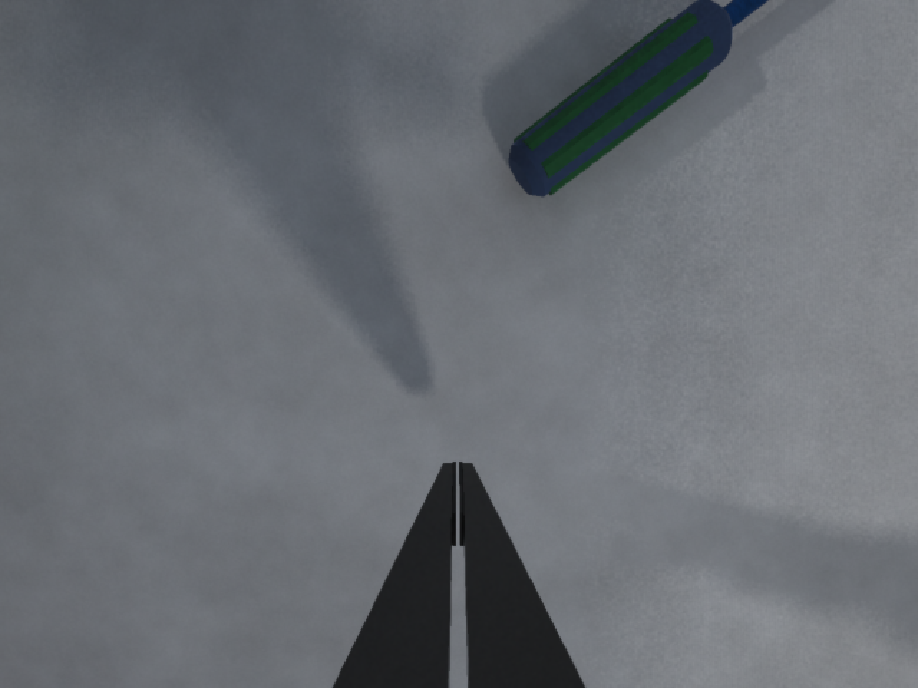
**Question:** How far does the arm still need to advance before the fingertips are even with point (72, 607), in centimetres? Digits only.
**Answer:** 2

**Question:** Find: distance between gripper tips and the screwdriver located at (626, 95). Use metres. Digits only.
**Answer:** 0.13

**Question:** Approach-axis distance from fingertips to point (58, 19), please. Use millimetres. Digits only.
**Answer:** 25

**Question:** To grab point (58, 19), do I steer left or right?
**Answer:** left

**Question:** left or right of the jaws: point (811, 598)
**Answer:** right

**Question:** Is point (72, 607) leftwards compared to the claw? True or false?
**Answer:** True

